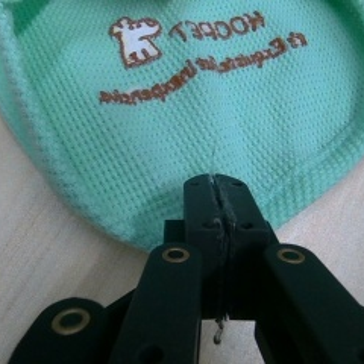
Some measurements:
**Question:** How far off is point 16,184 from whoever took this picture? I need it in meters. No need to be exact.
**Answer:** Roughly 0.11 meters.

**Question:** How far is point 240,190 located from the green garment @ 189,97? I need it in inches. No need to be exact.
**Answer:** Roughly 2 inches.

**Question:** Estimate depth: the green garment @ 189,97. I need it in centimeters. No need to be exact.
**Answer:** Roughly 12 centimeters.

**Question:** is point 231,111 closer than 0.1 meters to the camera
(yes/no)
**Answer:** No.

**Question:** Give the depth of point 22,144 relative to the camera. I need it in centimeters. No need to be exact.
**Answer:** Roughly 11 centimeters.

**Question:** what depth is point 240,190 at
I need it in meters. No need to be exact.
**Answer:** Roughly 0.09 meters.

